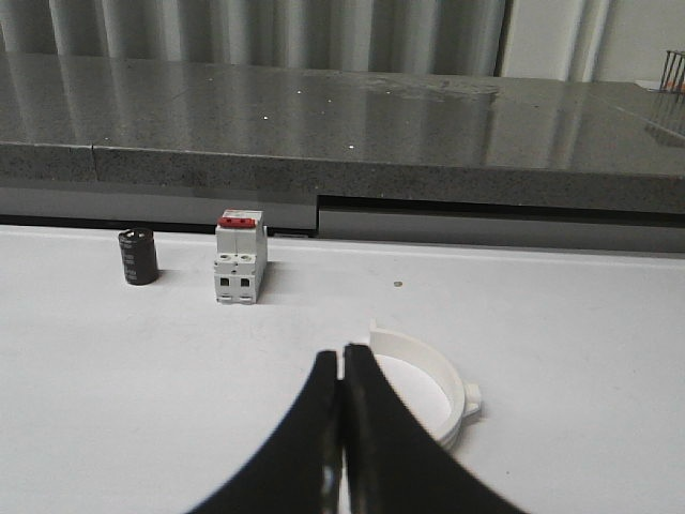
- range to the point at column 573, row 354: 42.6 cm.
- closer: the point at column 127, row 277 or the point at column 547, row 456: The point at column 547, row 456.
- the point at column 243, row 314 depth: 45.7 cm.
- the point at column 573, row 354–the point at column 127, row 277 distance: 39.2 cm.
